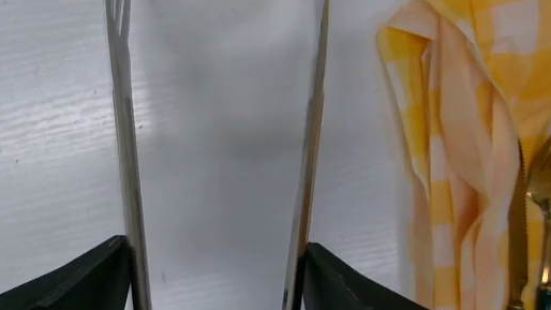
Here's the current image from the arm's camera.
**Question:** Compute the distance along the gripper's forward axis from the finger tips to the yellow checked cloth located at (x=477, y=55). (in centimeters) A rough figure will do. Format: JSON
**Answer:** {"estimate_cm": 10}

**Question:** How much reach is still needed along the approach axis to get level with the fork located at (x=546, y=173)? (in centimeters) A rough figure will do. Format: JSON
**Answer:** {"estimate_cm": 9}

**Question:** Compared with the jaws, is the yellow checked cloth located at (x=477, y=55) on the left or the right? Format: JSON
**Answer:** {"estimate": "right"}

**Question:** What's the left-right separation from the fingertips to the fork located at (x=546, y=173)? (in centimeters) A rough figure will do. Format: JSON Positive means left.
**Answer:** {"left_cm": -19}

